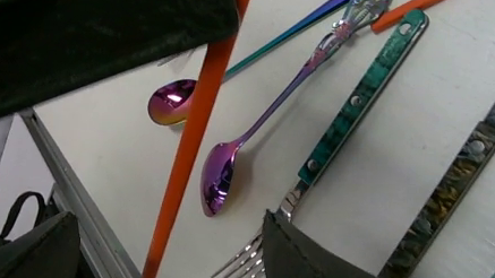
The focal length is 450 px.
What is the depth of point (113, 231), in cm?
46.5
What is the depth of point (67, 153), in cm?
56.0
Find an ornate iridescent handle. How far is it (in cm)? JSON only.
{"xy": [487, 137], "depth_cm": 20.9}
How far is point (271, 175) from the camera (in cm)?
31.3
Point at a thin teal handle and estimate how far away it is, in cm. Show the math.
Location: (414, 22)
Endpoints: (304, 180), (422, 11)
Size in the image = sqrt((422 - 304)^2 + (180 - 11)^2) = 206 px
True size ≈ 11.4 cm
Depth = focal length * true size / size in the image = 450 * 11.4 / 206 = 24.9 cm
